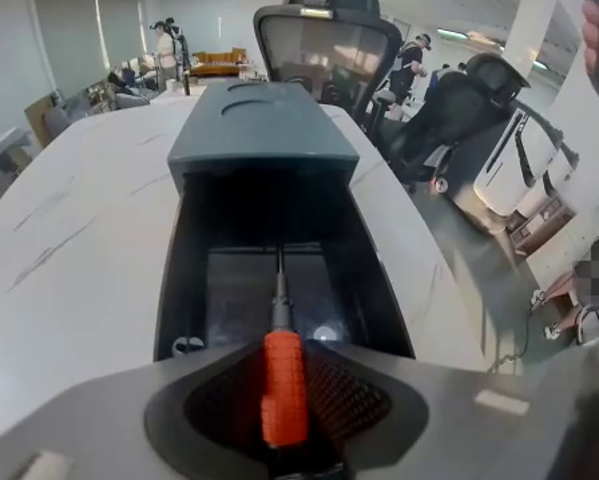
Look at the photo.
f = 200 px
Could you estimate how far the screwdriver at x=284, y=385 is from the camera (centimeters)? Round it. Number only.
9

Which would the camera see as farther away: the point at x=341, y=103 or the open container at x=190, y=265?
point at x=341, y=103

Which sits further from the lens, the point at x=455, y=237 or the point at x=432, y=199?
point at x=432, y=199

dist the screwdriver at x=284, y=385 to the point at x=432, y=199 (centimeters)? Round it. Number only.
185

Which is at a greater distance from the camera, the point at x=468, y=264 or the point at x=413, y=143?
point at x=468, y=264

